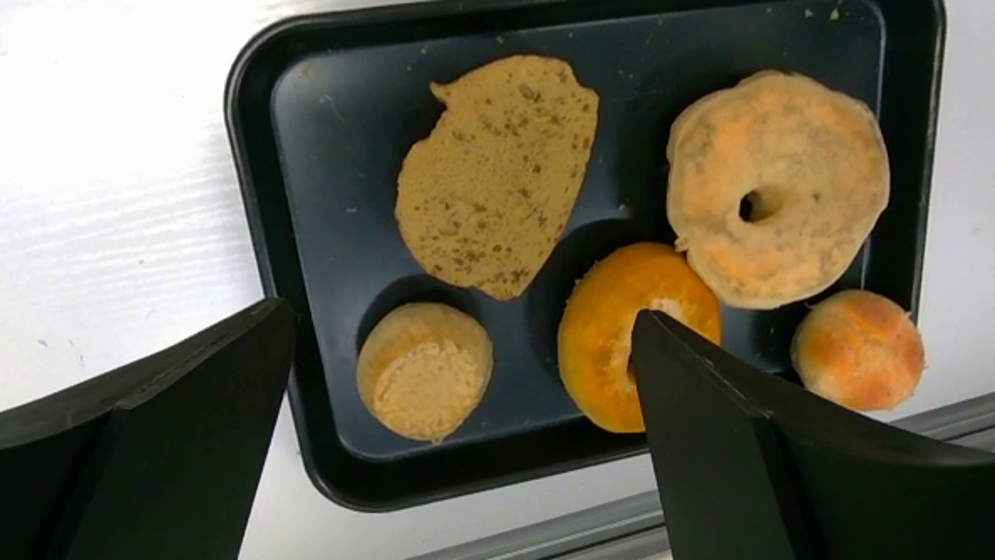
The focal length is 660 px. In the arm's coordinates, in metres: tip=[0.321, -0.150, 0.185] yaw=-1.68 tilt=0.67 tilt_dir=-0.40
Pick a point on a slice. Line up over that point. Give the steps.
Slice: pixel (488, 188)
Going straight down, the gripper lands at: (399, 203)
Gap right in the picture ~ 0.040 m
Gap up in the picture ~ 0.005 m
Picture right, in the arm's axes = (cos(yaw), sin(yaw)) = (cos(-1.68), sin(-1.68)) = (-0.109, -0.994)
Picture up, in the arm's axes = (-sin(yaw), cos(yaw)) = (0.994, -0.109)
Move = gap right * picture right + gap up * picture up = 0.040 * (-0.109, -0.994) + 0.005 * (0.994, -0.109) = (0.001, -0.040) m
Goal = tip + move = (0.321, -0.150) + (0.001, -0.040) = (0.322, -0.190) m
Length of the move = sqrt(0.001**2 + (-0.040)**2) = 0.040 m
Lined up already (within 0.02 m)? 0.040 >= 0.02, so no
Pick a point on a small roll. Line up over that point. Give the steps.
Small roll: pixel (424, 368)
Going straight down, the gripper lands at: (399, 203)
Gap right in the picture ~ 0.009 m
Gap up in the picture ~ -0.074 m
Picture right, in the arm's axes = (cos(yaw), sin(yaw)) = (cos(-1.68), sin(-1.68)) = (-0.109, -0.994)
Picture up, in the arm's axes = (-sin(yaw), cos(yaw)) = (0.994, -0.109)
Move = gap right * picture right + gap up * picture up = 0.009 * (-0.109, -0.994) + (-0.074) * (0.994, -0.109) = (-0.075, -0.001) m
Goal = tip + move = (0.321, -0.150) + (-0.075, -0.001) = (0.246, -0.151) m
Length of the move = sqrt((-0.075)**2 + (-0.001)**2) = 0.075 m
Lined up already (within 0.02 m)? 0.075 >= 0.02, so no
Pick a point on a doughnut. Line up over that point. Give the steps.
Doughnut: pixel (778, 158)
Going straight down, the gripper lands at: (399, 203)
Gap right in the picture ~ 0.171 m
Gap up in the picture ~ 0.020 m
Picture right, in the arm's axes = (cos(yaw), sin(yaw)) = (cos(-1.68), sin(-1.68)) = (-0.109, -0.994)
Picture up, in the arm's axes = (-sin(yaw), cos(yaw)) = (0.994, -0.109)
Move = gap right * picture right + gap up * picture up = 0.171 * (-0.109, -0.994) + 0.020 * (0.994, -0.109) = (0.001, -0.172) m
Goal = tip + move = (0.321, -0.150) + (0.001, -0.172) = (0.322, -0.322) m
Length of the move = sqrt(0.001**2 + (-0.172)**2) = 0.172 m
Lined up already (within 0.02 m)? 0.172 >= 0.02, so no
